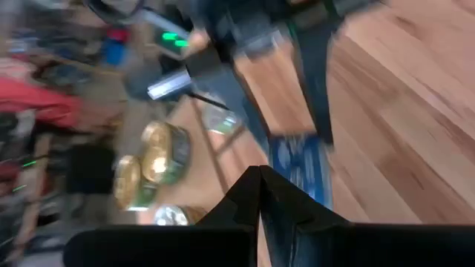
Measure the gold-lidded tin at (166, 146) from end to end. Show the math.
Physical span ≈ 8.4 cm
Edge pixels: (166, 123), (166, 183)
Span in the image = 183 − 123 = 60 px
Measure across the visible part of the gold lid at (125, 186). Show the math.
Physical span ≈ 8.0 cm
Edge pixels: (123, 208), (130, 156)
Span in the image = √((130 − 123)² + (208 − 156)²) = 52 px
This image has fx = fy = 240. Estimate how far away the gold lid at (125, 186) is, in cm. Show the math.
Depth = focal length × physical span / span in the image = 240 × 8.0 / 52 = 36.9 cm
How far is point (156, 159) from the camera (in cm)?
31.9
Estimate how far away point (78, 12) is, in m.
3.624
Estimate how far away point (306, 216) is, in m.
0.062
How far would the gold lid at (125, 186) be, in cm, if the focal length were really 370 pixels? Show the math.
Depth = focal length × physical span / span in the image = 370 × 8.0 / 52 = 56.9 cm
